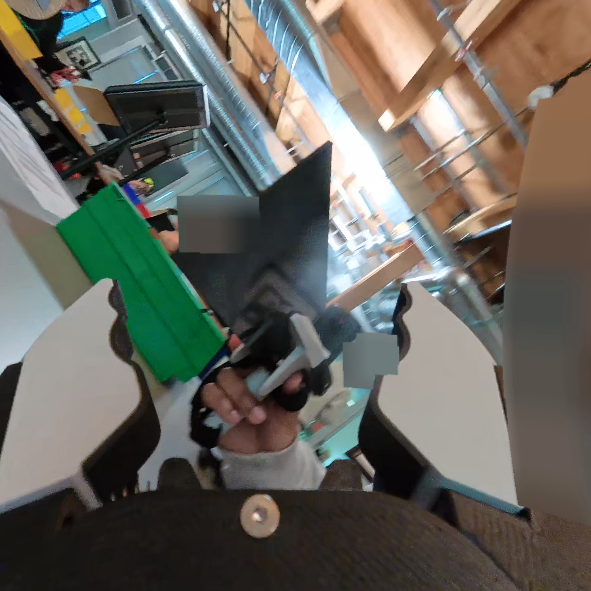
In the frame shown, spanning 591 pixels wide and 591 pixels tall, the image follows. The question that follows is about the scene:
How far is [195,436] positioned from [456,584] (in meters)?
0.276

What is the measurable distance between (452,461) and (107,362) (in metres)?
0.079

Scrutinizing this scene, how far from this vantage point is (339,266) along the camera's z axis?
16.016ft

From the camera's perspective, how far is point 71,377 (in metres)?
0.074

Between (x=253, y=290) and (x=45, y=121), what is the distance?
278.3 cm

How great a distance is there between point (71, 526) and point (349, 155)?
326.1 cm

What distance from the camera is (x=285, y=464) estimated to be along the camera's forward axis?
0.322m

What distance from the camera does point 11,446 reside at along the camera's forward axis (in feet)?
0.193

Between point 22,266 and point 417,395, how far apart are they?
0.335 meters

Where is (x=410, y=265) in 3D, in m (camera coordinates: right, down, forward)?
(1.117, -0.308, 3.367)

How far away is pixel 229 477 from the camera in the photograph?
1.073ft

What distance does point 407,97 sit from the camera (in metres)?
2.749

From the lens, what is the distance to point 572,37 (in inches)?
82.29

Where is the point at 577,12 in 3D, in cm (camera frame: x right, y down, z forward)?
(158.8, -161.3, 200.9)

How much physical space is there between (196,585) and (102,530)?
0.016 m

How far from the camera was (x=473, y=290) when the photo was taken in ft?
8.660

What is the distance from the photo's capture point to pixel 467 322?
2861mm

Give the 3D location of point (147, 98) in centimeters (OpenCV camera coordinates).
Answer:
(-49.0, -64.8, 102.4)
